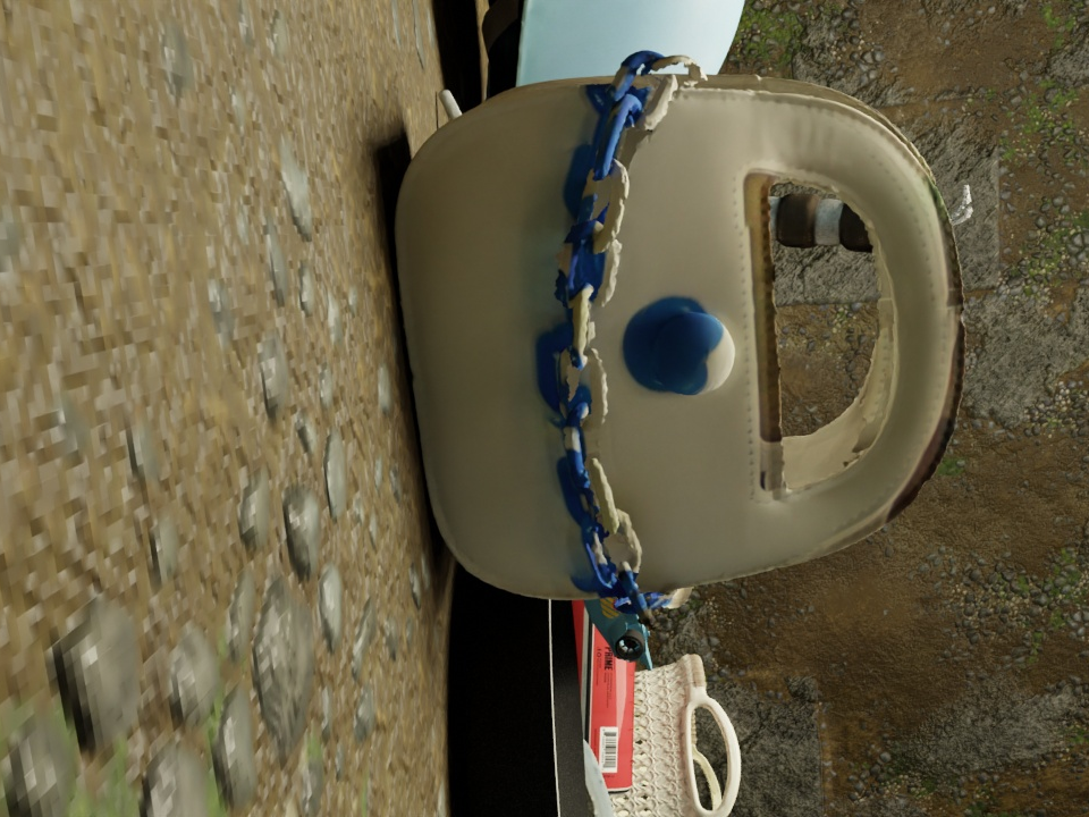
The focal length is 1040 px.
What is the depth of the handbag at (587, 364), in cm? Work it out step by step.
Endpoints: (403, 332), (962, 332)
Actual size ~ 20.1 cm
Size in pixels = 962 - 403 = 559 px
Depth = focal length * actual size / size in pixels = 1040 * 20.1 / 559 = 37.4 cm
